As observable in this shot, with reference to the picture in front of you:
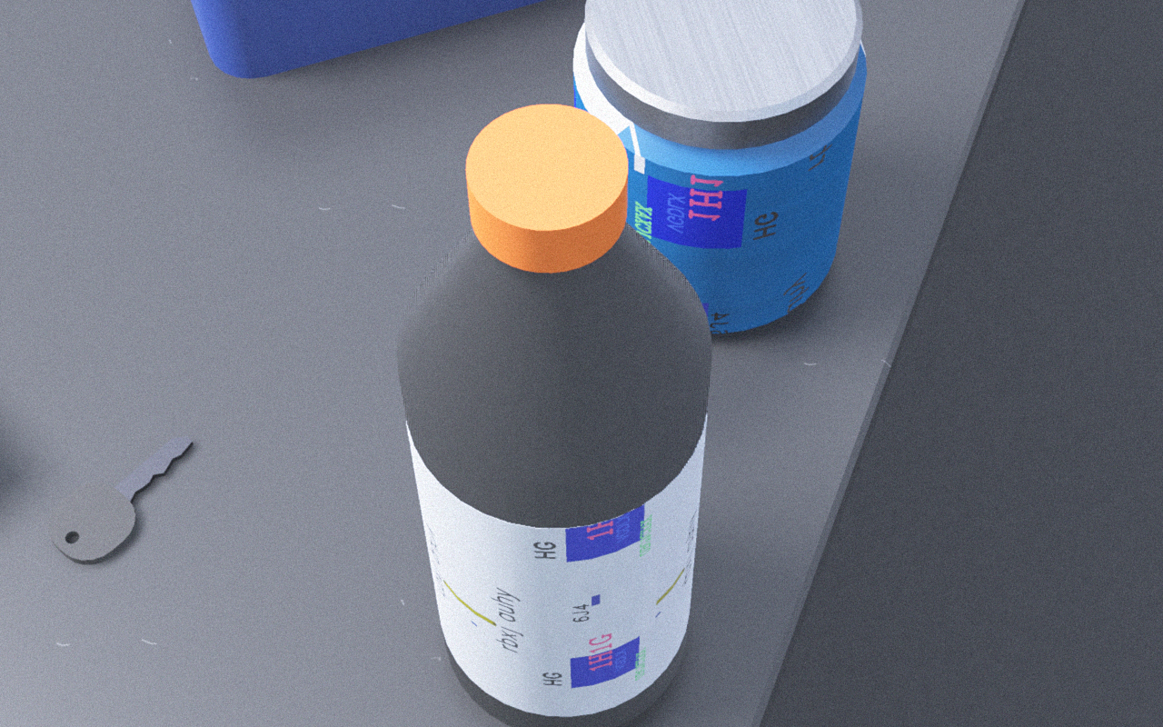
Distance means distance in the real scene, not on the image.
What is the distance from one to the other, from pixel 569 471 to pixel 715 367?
0.185m

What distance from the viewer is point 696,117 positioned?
474 millimetres

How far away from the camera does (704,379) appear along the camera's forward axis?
383 mm

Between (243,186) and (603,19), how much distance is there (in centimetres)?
15.5

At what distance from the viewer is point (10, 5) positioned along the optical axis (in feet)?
2.079

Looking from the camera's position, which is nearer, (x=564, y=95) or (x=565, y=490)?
(x=565, y=490)

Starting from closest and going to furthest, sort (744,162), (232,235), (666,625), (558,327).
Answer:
(558,327)
(666,625)
(744,162)
(232,235)

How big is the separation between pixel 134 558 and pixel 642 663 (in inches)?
6.00

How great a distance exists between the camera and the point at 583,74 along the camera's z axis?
503 millimetres

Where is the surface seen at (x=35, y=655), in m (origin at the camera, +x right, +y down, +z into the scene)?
(-0.149, 0.080, 0.500)

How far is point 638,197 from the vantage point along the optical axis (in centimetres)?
50.5

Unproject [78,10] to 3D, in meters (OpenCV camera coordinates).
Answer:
(-0.173, -0.122, 0.632)

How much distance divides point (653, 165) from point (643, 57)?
2.9cm

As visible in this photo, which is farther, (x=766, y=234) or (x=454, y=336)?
(x=766, y=234)

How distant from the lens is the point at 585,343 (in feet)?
1.170

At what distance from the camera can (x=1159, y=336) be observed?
1276mm

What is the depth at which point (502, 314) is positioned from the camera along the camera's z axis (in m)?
0.355
